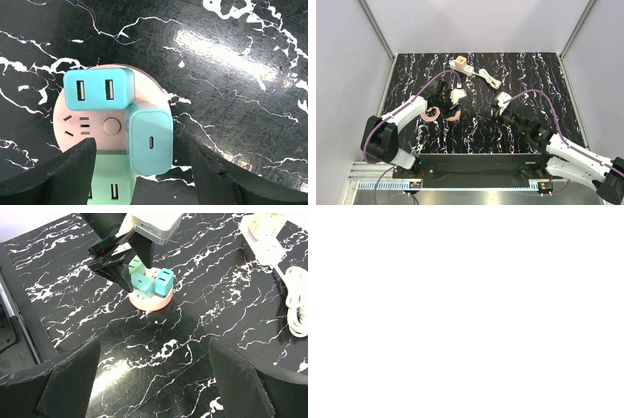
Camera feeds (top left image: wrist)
The round socket hub near (x=110, y=126) is to the right of the end effector, true?
=> Nope
How much reach is still needed along the approach axis to get level with the round socket hub near (x=110, y=126)?
=> In the pointing direction, the distance still to close between the jaws and the round socket hub near (x=110, y=126) is 1.5 inches.
